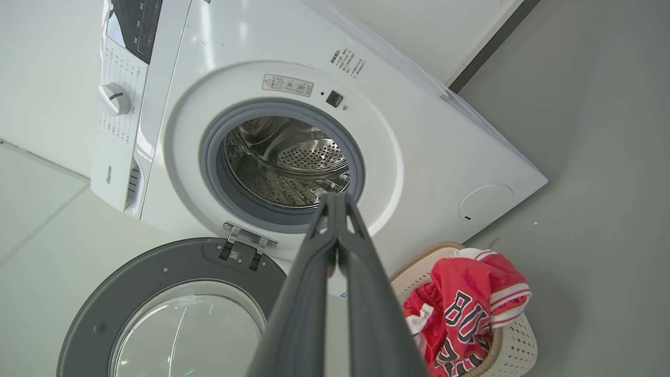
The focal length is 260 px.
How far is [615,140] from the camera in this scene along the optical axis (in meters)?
0.461

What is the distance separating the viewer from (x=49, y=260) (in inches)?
40.10

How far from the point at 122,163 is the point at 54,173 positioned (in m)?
1.152

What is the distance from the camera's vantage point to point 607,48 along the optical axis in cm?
53.9

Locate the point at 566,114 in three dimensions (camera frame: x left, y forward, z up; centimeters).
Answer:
(-53.7, 56.9, 16.3)

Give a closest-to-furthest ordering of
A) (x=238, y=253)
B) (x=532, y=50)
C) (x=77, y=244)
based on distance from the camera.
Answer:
1. (x=238, y=253)
2. (x=532, y=50)
3. (x=77, y=244)

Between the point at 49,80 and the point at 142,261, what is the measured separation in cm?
101.2

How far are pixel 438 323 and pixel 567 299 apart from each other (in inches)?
9.21

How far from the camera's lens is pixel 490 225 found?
61.9 centimetres

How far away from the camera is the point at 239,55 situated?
1.248ft

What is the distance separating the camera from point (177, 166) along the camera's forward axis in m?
0.536

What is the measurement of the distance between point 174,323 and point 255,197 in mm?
312

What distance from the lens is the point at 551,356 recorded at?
407mm

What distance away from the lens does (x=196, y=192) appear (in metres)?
0.583

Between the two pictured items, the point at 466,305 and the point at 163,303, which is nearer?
the point at 466,305

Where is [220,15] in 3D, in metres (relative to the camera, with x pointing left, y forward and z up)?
(0.154, 0.350, 0.235)

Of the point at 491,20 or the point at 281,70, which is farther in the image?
the point at 491,20

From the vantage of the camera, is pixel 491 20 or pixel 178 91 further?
pixel 491 20

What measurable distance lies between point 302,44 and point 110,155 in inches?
17.61

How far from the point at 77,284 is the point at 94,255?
0.131 meters

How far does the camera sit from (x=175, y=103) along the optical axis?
1.420ft

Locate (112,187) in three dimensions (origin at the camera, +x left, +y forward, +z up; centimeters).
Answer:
(48.3, 55.4, -0.4)

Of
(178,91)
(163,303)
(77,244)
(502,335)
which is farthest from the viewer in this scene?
(77,244)
